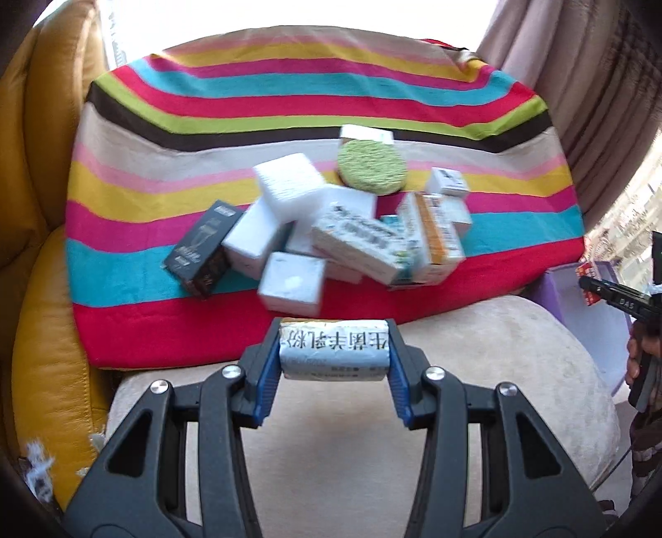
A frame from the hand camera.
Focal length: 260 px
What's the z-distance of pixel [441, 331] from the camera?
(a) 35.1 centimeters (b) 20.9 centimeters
(b)
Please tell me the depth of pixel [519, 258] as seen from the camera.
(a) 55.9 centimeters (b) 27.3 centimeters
(b)
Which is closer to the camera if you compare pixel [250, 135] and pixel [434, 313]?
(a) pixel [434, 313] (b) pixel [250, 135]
(a)
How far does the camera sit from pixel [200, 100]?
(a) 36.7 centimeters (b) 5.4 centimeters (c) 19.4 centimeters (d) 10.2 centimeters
(a)
